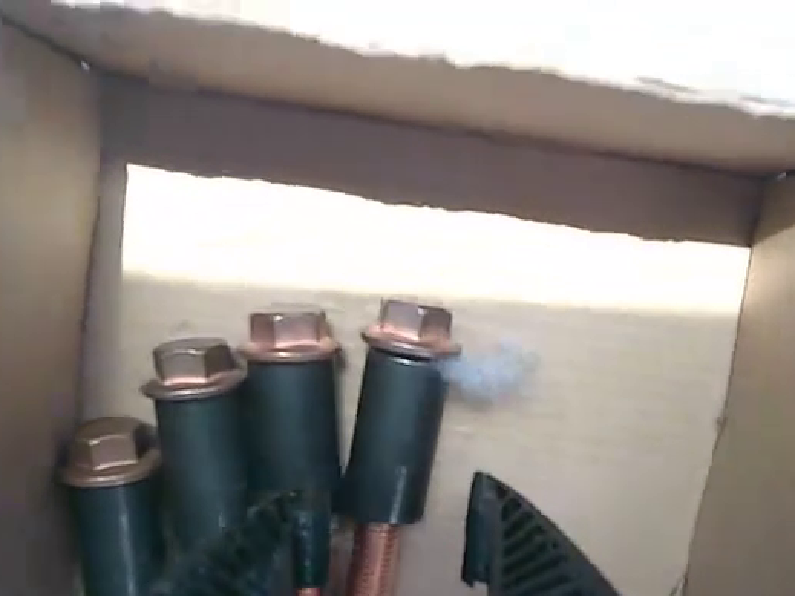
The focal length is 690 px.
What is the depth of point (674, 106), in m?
0.103
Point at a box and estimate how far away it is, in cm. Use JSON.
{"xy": [140, 176], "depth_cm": 14.4}
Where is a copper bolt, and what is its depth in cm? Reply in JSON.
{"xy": [371, 586], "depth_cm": 15.2}
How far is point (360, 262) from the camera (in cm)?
14.9
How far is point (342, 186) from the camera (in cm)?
14.6
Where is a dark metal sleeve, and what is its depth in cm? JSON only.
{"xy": [405, 391], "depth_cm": 13.6}
